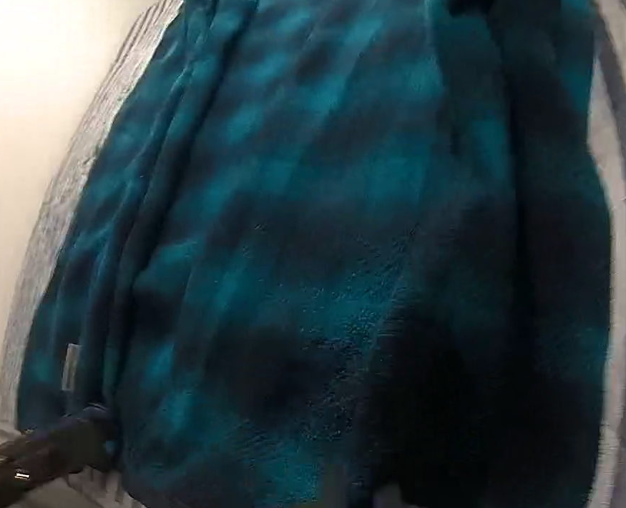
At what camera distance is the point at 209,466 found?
0.506ft

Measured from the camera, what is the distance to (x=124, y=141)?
338 millimetres

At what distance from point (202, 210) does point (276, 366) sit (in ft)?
0.375

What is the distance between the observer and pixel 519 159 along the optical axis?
13.2 cm

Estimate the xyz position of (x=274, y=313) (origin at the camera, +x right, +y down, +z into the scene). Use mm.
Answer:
(-15, 22, 166)

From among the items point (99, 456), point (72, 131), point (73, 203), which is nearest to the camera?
point (99, 456)

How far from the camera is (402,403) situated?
0.113 m

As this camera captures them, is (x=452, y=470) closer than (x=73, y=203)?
Yes

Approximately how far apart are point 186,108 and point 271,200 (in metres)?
0.140

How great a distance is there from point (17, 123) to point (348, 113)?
62.4 cm

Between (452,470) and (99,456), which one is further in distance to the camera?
(99,456)

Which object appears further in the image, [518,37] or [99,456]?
[99,456]

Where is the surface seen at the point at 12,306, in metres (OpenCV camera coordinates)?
(-0.449, 0.051, 0.546)

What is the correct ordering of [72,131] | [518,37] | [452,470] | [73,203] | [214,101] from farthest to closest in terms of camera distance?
[72,131] > [73,203] > [214,101] > [518,37] > [452,470]

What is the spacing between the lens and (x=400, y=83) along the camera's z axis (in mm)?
177

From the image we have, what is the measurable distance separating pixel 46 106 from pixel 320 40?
0.582m

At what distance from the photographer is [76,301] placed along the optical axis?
0.277 metres

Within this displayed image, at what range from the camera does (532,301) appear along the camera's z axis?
0.387ft

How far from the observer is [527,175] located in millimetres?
130

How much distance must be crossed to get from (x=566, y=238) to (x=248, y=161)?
0.516ft

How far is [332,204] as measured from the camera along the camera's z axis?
17.3cm

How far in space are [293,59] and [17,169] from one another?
0.544 meters

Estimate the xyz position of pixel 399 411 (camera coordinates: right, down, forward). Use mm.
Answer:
(24, 42, 112)
